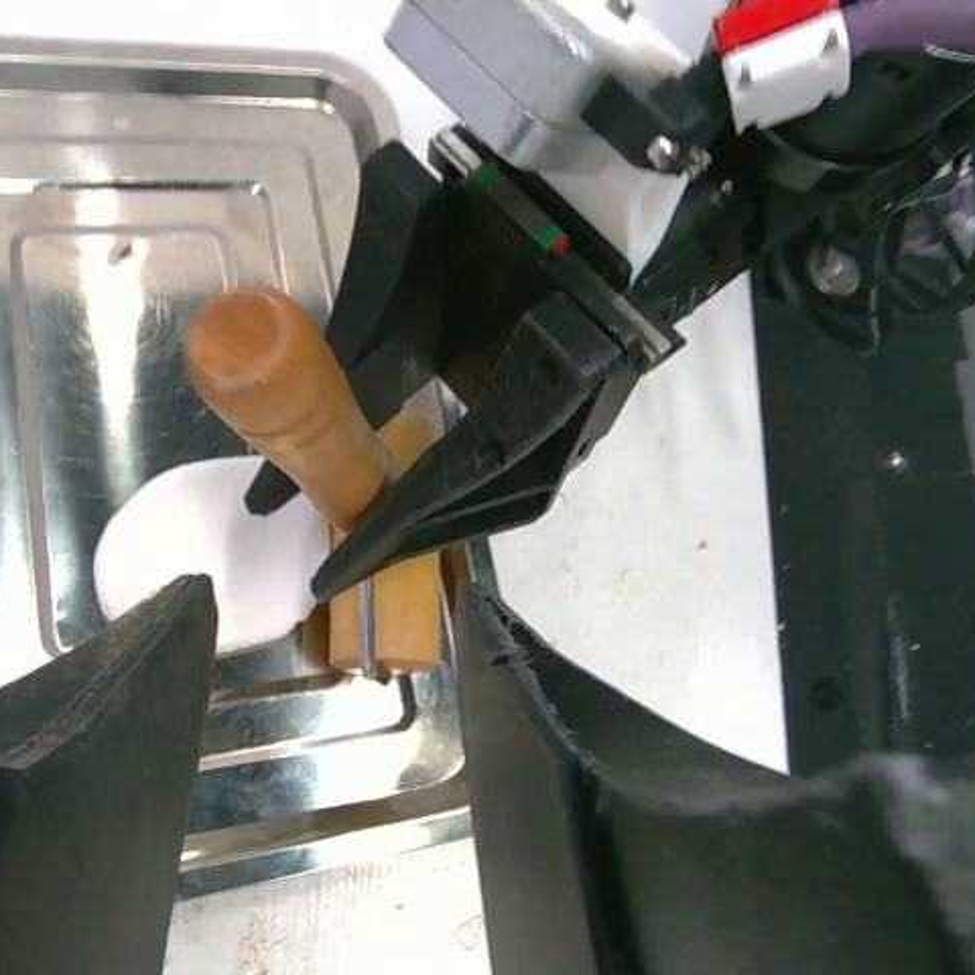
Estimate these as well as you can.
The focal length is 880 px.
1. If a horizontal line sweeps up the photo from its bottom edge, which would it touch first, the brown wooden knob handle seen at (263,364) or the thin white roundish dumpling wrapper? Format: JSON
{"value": "the thin white roundish dumpling wrapper"}
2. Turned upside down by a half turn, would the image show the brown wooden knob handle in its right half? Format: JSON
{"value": "yes"}
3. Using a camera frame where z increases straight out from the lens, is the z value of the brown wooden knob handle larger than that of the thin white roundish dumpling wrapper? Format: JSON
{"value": "no"}
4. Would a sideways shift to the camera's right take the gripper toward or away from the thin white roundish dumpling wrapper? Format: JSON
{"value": "away from"}
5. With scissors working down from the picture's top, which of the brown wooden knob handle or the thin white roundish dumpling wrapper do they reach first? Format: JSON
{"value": "the brown wooden knob handle"}
